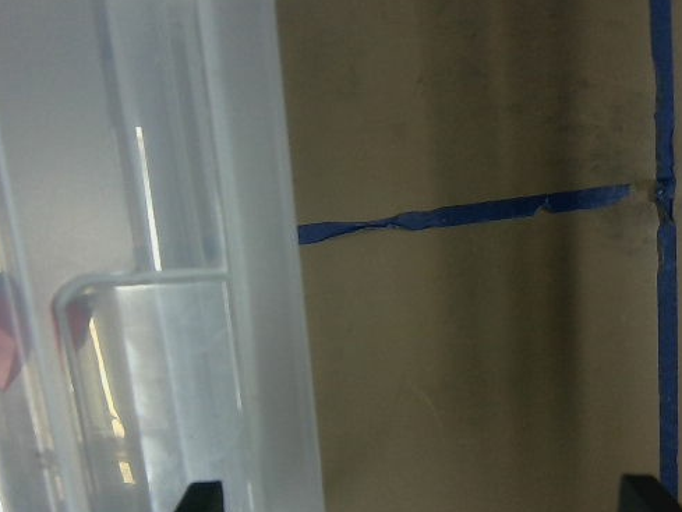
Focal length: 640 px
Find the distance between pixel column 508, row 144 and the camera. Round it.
Approx. 12 in.
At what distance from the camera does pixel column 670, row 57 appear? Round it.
Approx. 12 in.
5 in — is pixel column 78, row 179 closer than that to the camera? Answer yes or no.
No.
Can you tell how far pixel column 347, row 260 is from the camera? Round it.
Approx. 13 in.
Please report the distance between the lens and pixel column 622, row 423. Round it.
Approx. 13 in.
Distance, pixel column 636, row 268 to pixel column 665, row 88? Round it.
Approx. 3 in.
